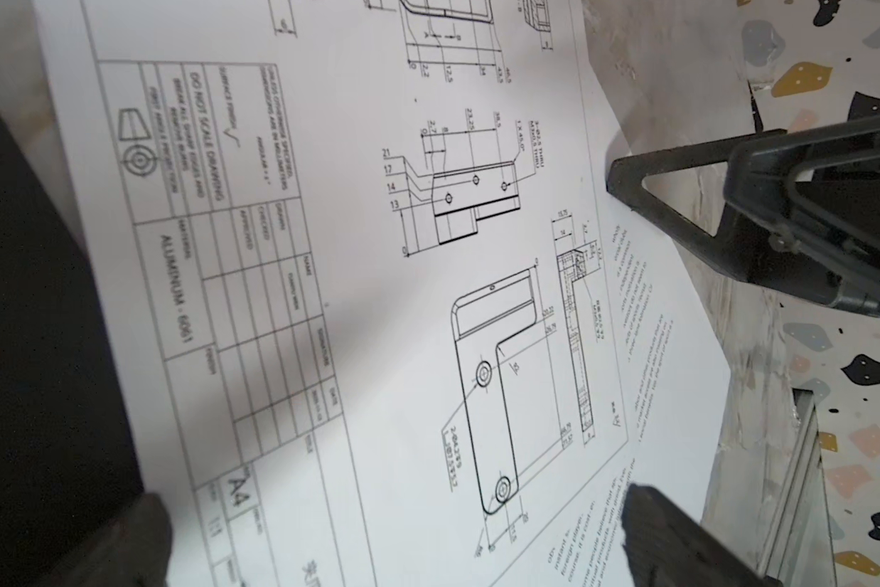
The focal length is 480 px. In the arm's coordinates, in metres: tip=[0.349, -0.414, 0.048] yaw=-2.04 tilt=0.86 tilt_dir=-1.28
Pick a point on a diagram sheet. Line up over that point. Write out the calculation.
Diagram sheet: at (415, 346)
Going straight down, the gripper lands at: (303, 479)
Gap right in the image: about 0.037 m
Gap up in the image: about 0.027 m
Image right, in the arm's axes = (cos(yaw), sin(yaw)) = (cos(-2.04), sin(-2.04)) = (-0.452, -0.892)
Image up, in the arm's axes = (-sin(yaw), cos(yaw)) = (0.892, -0.452)
Move = gap right * image right + gap up * image up = 0.037 * (-0.452, -0.892) + 0.027 * (0.892, -0.452) = (0.007, -0.045) m
New position = tip + move = (0.349, -0.414) + (0.007, -0.045) = (0.356, -0.459) m
Length of the move = sqrt(0.007^2 + (-0.045)^2) = 0.046 m
Already lined up (within 0.02 m)? 0.046 >= 0.02, so no
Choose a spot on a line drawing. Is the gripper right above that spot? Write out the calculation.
Line drawing: at (458, 189)
Going straight down, the gripper lands at: (303, 479)
Gap right in the image: about 0.055 m
Gap up in the image: about 0.074 m
Image right, in the arm's axes = (cos(yaw), sin(yaw)) = (cos(-2.04), sin(-2.04)) = (-0.452, -0.892)
Image up, in the arm's axes = (-sin(yaw), cos(yaw)) = (0.892, -0.452)
Move = gap right * image right + gap up * image up = 0.055 * (-0.452, -0.892) + 0.074 * (0.892, -0.452) = (0.041, -0.083) m
New position = tip + move = (0.349, -0.414) + (0.041, -0.083) = (0.390, -0.497) m
Length of the move = sqrt(0.041^2 + (-0.083)^2) = 0.093 m
Lined up (within 0.02 m)? 0.093 >= 0.02, so no
